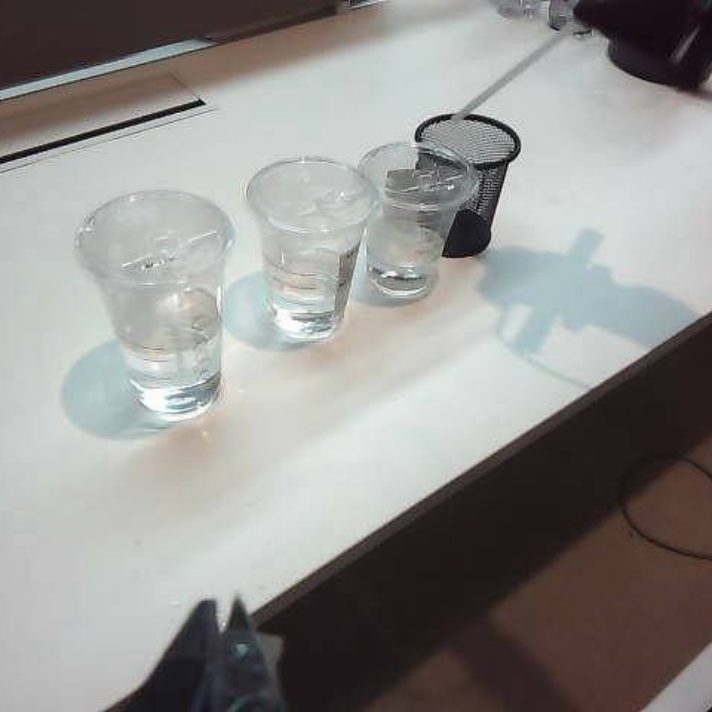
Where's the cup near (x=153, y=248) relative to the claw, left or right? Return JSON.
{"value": "left"}

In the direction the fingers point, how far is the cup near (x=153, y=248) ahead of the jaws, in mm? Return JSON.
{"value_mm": 321}

